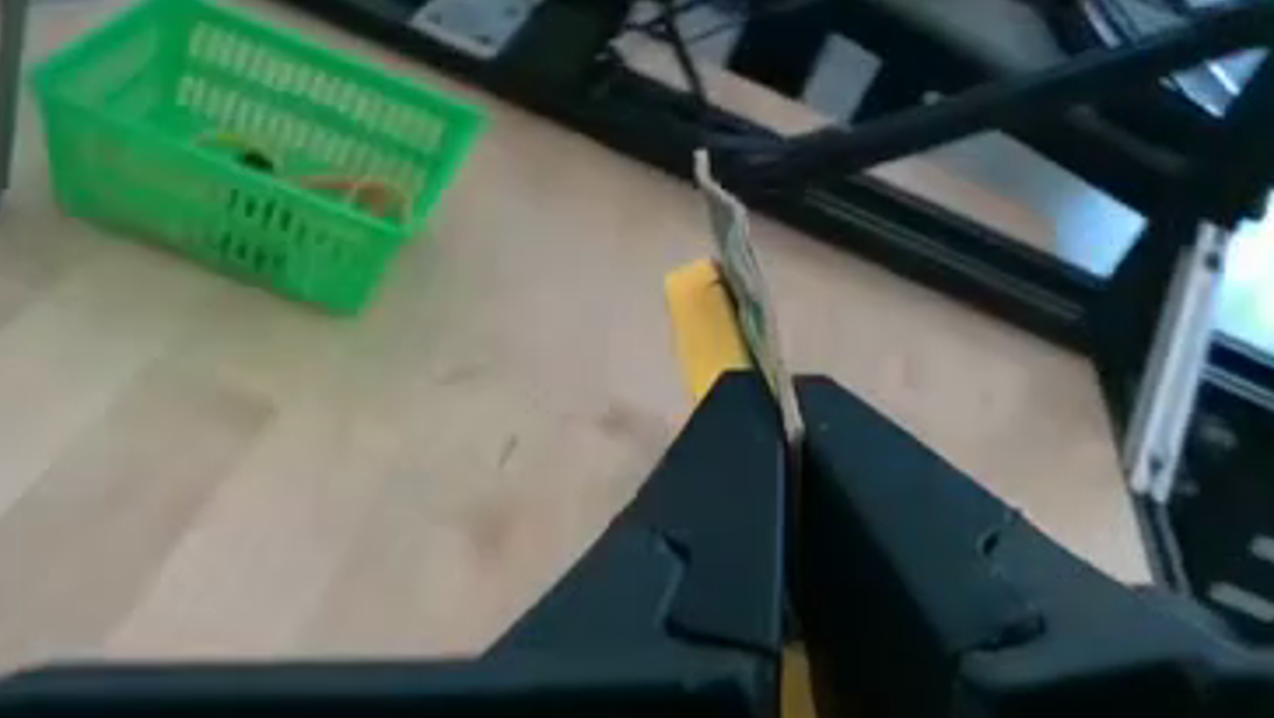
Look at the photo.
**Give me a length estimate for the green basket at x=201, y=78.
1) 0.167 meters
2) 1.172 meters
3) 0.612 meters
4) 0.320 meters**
1

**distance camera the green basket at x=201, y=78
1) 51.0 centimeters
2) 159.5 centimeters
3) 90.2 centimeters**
1

